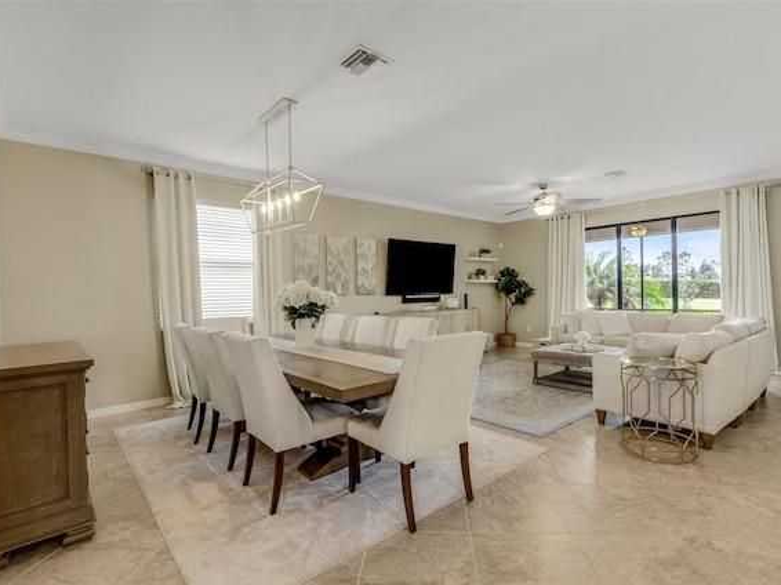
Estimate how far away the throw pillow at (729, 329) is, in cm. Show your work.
Endpoints: (712, 329), (750, 334)
Actual span ≈ 33.5 cm
Apparent span = √((750 − 712)² + (334 − 329)²) = 38 px
Focal length ≈ 410 px
Distance = focal length × actual span ÷ apparent span = 410 × 33.5 ÷ 38 = 361.4 cm
